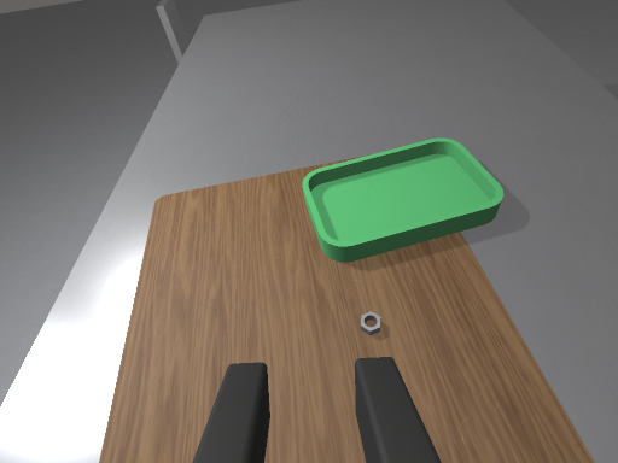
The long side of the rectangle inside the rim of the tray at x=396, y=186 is 7 inches.
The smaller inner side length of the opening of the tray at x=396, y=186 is 4 inches.
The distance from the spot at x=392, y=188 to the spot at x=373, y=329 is 7 inches.
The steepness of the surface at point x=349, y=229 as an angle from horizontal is 0 degrees.
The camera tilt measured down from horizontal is 48 degrees.
